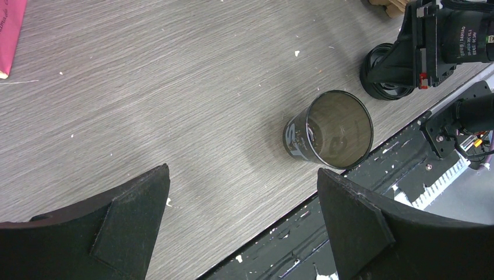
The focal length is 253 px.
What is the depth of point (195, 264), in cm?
30.5
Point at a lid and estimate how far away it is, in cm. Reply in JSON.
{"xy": [369, 78], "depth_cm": 37.7}
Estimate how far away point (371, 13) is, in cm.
43.6
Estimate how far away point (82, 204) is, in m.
0.088
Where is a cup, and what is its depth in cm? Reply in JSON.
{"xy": [329, 131], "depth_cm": 34.6}
